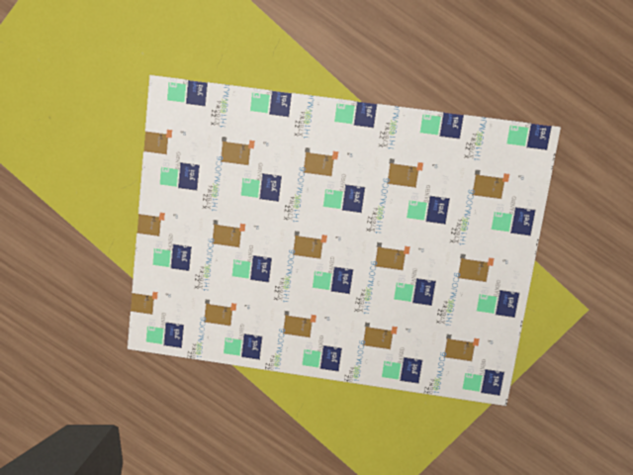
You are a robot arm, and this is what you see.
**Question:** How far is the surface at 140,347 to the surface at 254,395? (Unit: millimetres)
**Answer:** 97

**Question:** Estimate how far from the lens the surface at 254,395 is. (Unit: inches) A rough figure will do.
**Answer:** 15

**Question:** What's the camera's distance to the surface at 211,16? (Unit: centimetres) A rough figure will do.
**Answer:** 35

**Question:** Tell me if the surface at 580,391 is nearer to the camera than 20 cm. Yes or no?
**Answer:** no

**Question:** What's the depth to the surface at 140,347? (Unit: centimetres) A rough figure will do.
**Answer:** 39

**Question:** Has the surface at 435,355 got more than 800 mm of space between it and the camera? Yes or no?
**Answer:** no

